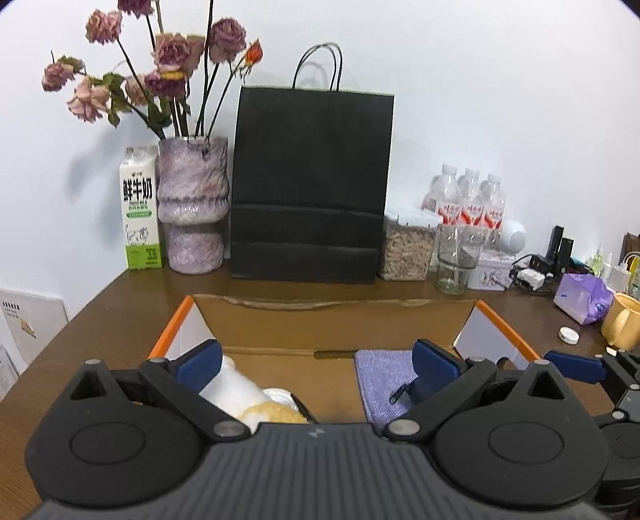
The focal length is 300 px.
Q1. The black paper bag seen at x=308, y=187 or the milk carton seen at x=140, y=208: which is wider in real life?
A1. the black paper bag

Q2. In camera-relative terms, what left/right, up/down and forward/back movement carries the purple cloth pouch seen at x=383, y=379 to the position of the open cardboard box seen at x=331, y=315?
A2. left by 5.3 centimeters / up by 6.5 centimeters / forward by 2.6 centimeters

Q3. Can you tell me if the seed container seen at x=407, y=251 is right or left of the black paper bag seen at x=308, y=187 in this shot?
A3. right

Q4. Given the purple cloth pouch, is the milk carton seen at x=140, y=208 left or right of it in the image?
A4. left

Q5. with the open cardboard box seen at x=331, y=315 as reference, is the black paper bag seen at x=308, y=187 up or down in the image
A5. up

Q6. In the image, to move the milk carton seen at x=140, y=208 to the open cardboard box seen at x=331, y=315, is the direction down or up?
A6. down

Q7. If a person carried the black paper bag seen at x=308, y=187 to the purple cloth pouch, would they be moving it farther from the camera or closer to the camera?
A7. closer

